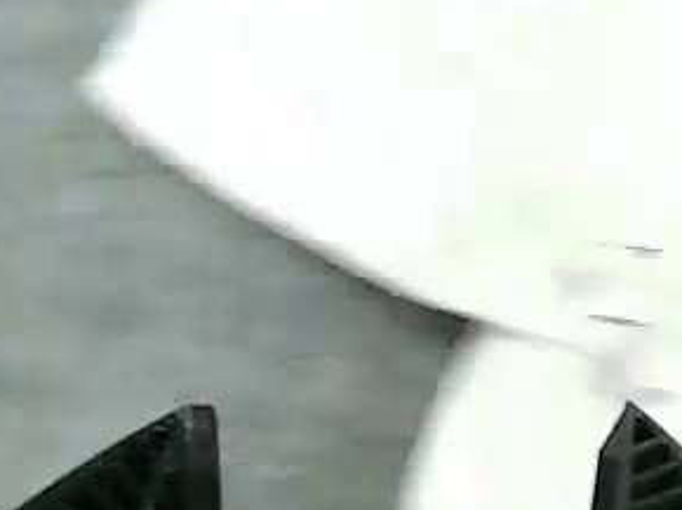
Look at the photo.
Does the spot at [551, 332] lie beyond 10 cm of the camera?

Yep

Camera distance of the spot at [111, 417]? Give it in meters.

Roughly 0.225 m.

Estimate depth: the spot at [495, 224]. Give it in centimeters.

About 25.0 cm from the camera.

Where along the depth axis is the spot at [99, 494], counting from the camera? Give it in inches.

It's 4.4 in away.

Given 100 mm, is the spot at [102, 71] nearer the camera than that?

Nope

